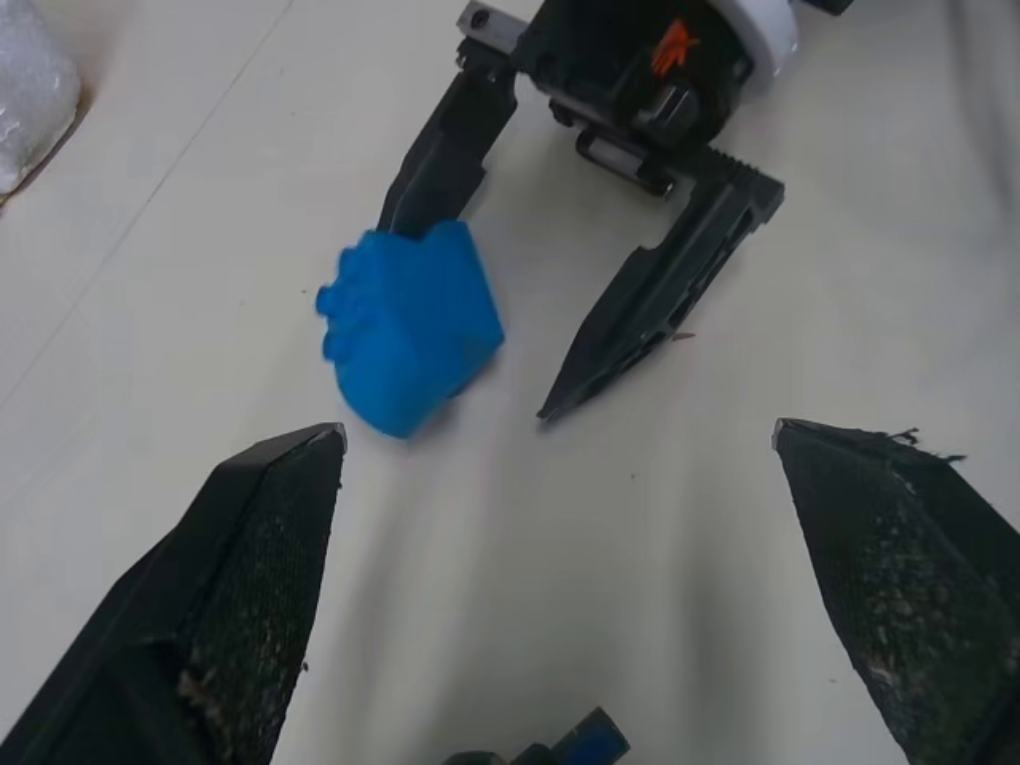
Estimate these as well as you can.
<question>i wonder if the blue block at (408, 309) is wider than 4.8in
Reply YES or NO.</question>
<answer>NO</answer>
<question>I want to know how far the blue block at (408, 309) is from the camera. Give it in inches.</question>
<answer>6.5in</answer>
